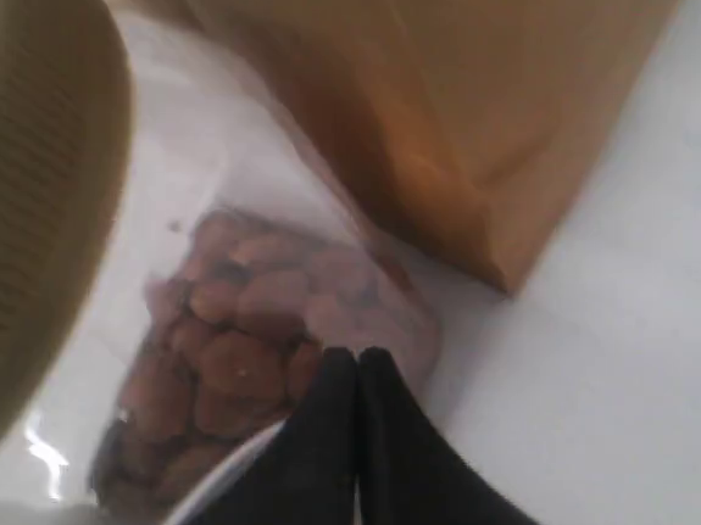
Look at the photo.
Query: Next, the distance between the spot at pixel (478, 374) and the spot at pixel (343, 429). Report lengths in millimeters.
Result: 119
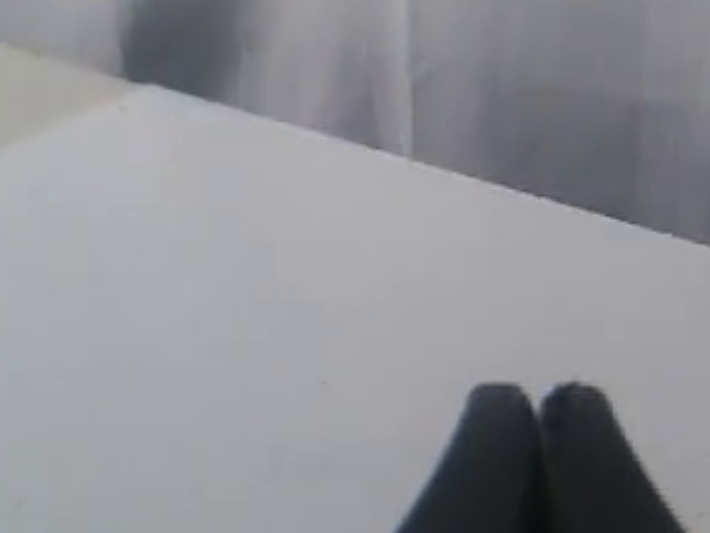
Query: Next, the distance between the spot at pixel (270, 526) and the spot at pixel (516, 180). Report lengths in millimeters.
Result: 481
